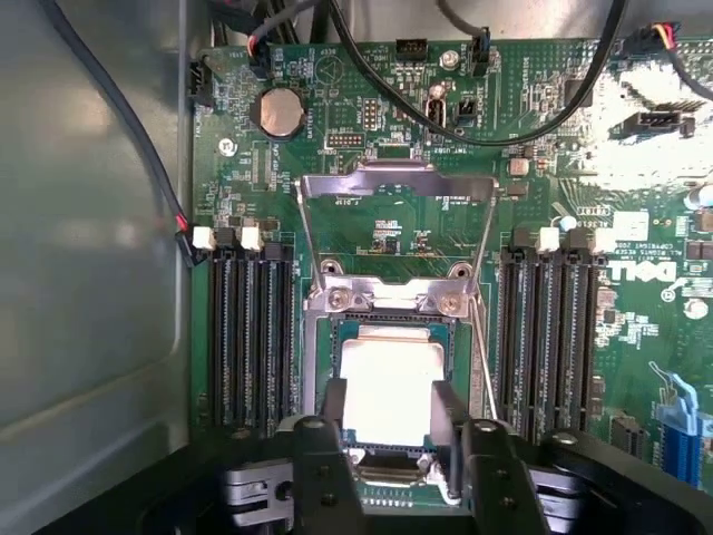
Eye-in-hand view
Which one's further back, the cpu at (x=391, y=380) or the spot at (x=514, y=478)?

The cpu at (x=391, y=380).

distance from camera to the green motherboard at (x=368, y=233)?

18.8 centimeters.

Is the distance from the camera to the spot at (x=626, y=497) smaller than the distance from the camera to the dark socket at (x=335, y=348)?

Yep.

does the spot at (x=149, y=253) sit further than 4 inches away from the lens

Yep.

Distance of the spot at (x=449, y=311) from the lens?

17.8 centimeters.

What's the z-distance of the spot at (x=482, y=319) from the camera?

18.2 centimeters.

